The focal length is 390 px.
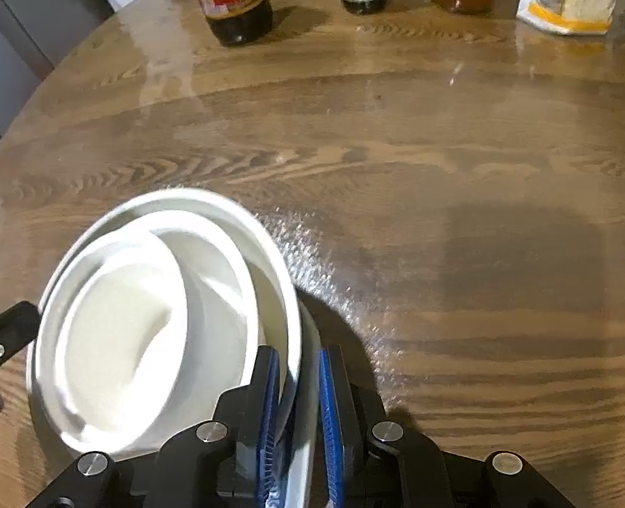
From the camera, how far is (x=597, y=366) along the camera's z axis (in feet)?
0.535

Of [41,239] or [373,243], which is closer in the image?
[373,243]

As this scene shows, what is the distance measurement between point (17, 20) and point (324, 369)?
4.182 ft

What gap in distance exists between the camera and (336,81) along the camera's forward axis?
0.288 metres

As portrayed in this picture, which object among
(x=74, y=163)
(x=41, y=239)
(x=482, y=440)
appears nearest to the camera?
(x=482, y=440)

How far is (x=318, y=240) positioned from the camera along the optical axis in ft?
0.747

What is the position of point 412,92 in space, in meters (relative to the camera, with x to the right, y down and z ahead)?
(0.075, -0.120, 0.269)

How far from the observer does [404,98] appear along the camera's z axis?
26.7 centimetres

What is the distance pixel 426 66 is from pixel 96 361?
11.90 inches

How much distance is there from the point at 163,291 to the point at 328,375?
0.287 ft

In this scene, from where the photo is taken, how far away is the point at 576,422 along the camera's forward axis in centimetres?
15.4

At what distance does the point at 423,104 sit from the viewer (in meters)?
0.261

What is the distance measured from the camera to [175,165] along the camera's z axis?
279mm

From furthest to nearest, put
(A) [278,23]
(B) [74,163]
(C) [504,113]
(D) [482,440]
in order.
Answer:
1. (A) [278,23]
2. (B) [74,163]
3. (C) [504,113]
4. (D) [482,440]

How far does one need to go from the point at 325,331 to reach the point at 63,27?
134.5cm

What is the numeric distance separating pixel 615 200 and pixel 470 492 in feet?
0.763

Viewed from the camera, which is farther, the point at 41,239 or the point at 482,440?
the point at 41,239

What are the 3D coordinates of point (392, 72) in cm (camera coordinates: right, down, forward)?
(6.4, -14.4, 28.3)

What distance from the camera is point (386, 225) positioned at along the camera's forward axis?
8.81 inches

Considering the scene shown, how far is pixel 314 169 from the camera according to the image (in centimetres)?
25.1

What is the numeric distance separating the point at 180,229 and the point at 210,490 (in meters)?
0.099

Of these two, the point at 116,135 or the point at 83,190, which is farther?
the point at 116,135

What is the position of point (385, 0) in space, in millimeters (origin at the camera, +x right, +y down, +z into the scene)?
(74, -250, 324)
